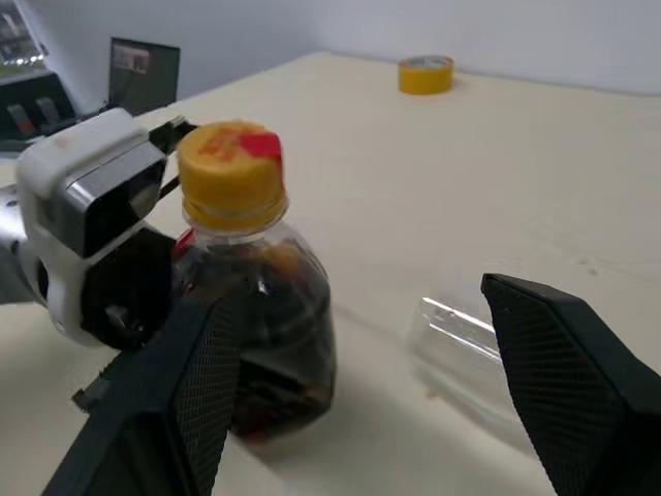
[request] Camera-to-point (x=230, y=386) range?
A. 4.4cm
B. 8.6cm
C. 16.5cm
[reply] B
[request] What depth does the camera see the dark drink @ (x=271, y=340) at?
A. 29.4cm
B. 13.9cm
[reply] B
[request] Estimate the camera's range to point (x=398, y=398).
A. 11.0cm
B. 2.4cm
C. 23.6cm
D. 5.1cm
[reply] C
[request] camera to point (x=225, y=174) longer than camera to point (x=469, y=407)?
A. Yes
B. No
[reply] B
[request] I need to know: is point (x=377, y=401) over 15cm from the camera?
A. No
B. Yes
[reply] B
